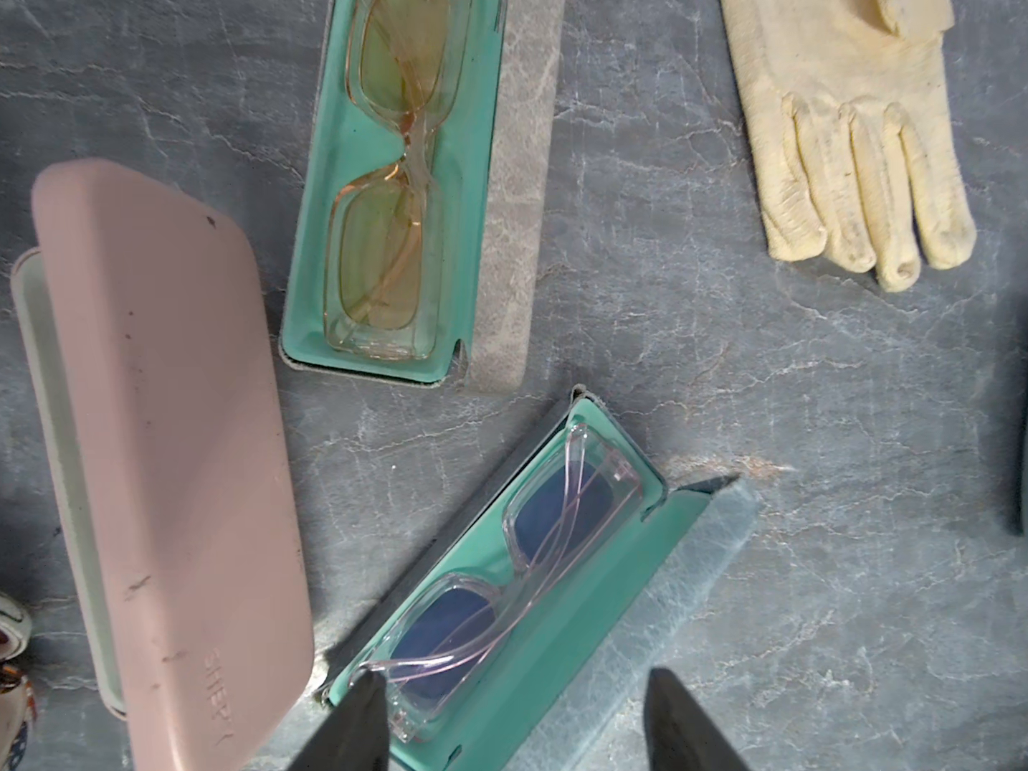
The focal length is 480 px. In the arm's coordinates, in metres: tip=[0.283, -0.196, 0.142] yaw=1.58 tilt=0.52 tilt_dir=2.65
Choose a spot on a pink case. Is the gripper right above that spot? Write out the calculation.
Pink case: at (153, 282)
Going straight down, the gripper lands at: (429, 538)
Offset right in the picture ≈ -0.082 m
Offset up in the picture ≈ 0.085 m
Picture right, in the arm's axes = (cos(yaw), sin(yaw)) = (cos(1.58), sin(1.58)) = (-0.009, 1.000)
Picture up, in the arm's axes = (-sin(yaw), cos(yaw)) = (-1.000, -0.009)
Move = offset right × picture right + offset up × picture up = -0.082 × (-0.009, 1.000) + 0.085 × (-1.000, -0.009) = (-0.084, -0.083) m
New position = tip + move = (0.283, -0.196) + (-0.084, -0.083) = (0.199, -0.279) m
Distance to move = √((-0.084)² + (-0.083)²) = 0.118 m
Lined up (within 0.02 m)? 0.118 ≥ 0.02, so no
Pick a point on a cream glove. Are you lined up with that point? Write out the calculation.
Cream glove: at (836, 64)
Going straight down, the gripper lands at: (429, 538)
Offset right in the picture ≈ 0.206 m
Offset up in the picture ≈ 0.220 m
Picture right, in the arm's axes = (cos(yaw), sin(yaw)) = (cos(1.58), sin(1.58)) = (-0.009, 1.000)
Picture up, in the arm's axes = (-sin(yaw), cos(yaw)) = (-1.000, -0.009)
Move = offset right × picture right + offset up × picture up = 0.206 × (-0.009, 1.000) + 0.220 × (-1.000, -0.009) = (-0.222, 0.204) m
New position = tip + move = (0.283, -0.196) + (-0.222, 0.204) = (0.061, 0.008) m
Distance to move = √((-0.222)² + 0.204²) = 0.301 m
Lined up (within 0.02 m)? 0.301 ≥ 0.02, so no
